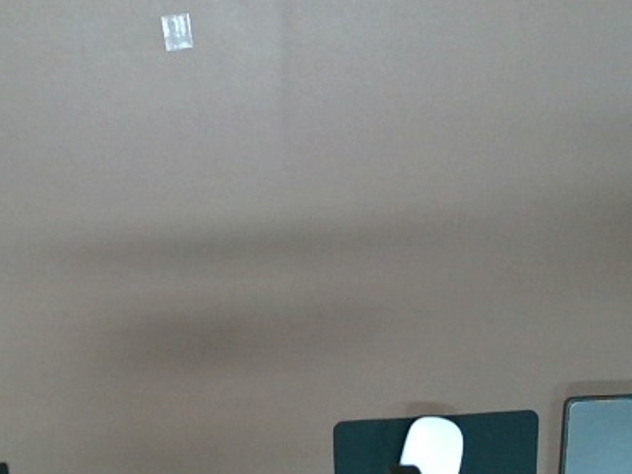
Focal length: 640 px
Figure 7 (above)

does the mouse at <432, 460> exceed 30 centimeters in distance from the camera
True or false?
True

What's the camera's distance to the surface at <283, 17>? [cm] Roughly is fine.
56 centimeters

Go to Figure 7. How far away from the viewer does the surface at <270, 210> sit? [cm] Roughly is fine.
59 centimeters

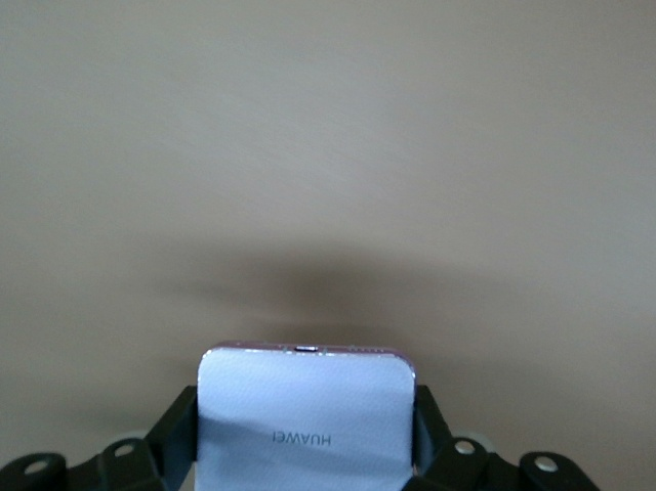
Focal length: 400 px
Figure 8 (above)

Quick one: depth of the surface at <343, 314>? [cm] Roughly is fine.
22 centimeters

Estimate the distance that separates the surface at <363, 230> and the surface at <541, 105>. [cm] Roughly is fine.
12 centimeters

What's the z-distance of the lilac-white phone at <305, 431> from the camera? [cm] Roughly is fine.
13 centimeters

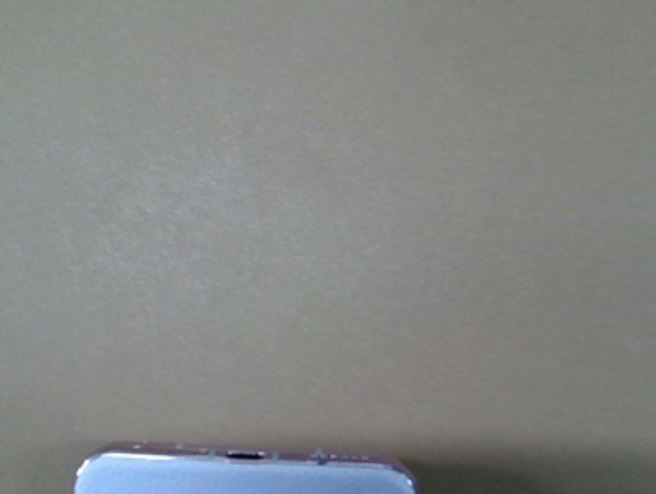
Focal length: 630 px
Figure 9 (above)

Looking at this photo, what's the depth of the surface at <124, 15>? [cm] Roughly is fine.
18 centimeters

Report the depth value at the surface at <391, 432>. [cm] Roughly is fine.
16 centimeters

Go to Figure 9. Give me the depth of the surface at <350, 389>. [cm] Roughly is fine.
16 centimeters

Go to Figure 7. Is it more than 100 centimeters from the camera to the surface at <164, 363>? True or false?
False

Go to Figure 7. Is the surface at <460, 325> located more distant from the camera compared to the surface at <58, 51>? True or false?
True

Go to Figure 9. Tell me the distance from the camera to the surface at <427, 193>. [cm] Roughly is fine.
17 centimeters

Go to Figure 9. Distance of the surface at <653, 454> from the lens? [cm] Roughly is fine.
16 centimeters

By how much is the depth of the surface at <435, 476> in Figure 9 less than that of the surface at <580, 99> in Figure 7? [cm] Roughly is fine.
45 centimeters

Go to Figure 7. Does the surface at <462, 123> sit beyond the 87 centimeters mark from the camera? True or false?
False

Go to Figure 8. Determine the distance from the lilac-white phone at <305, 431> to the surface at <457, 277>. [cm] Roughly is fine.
13 centimeters

